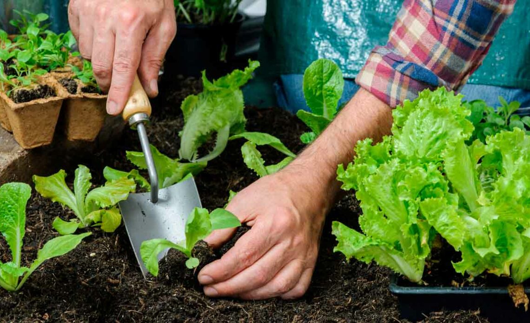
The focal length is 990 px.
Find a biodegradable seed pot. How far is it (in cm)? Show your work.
Position in the image: (81, 109)
Edge pixels: (70, 71), (91, 141)
Span in the image = √((91 − 70)² + (141 − 71)²) = 73 px
True span ≈ 8.6 cm
Distance from the camera = focal length × true span / span in the image = 990 × 8.6 / 73 = 116.6 cm
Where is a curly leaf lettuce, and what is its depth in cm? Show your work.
Position in the image: (215, 114)
Edge pixels: (185, 159), (249, 60)
Span in the image = √((249 − 185)² + (159 − 60)²) = 118 px
True span ≈ 14.8 cm
Distance from the camera = focal length × true span / span in the image = 990 × 14.8 / 118 = 124.2 cm
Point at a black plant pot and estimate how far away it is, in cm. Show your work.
Position in the image: (203, 50)
Edge pixels: (163, 67), (244, 19)
Span in the image = √((244 − 163)² + (67 − 19)²) = 94 px
True span ≈ 14.7 cm
Distance from the camera = focal length × true span / span in the image = 990 × 14.7 / 94 = 154.8 cm
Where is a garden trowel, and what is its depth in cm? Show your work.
Position in the image: (157, 201)
Edge pixels: (136, 75), (163, 255)
Span in the image = √((163 − 136)² + (255 − 75)²) = 182 px
True span ≈ 20.1 cm
Distance from the camera = focal length × true span / span in the image = 990 × 20.1 / 182 = 109.3 cm
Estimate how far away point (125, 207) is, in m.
1.089
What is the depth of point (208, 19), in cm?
157.1
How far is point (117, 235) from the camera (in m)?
1.094
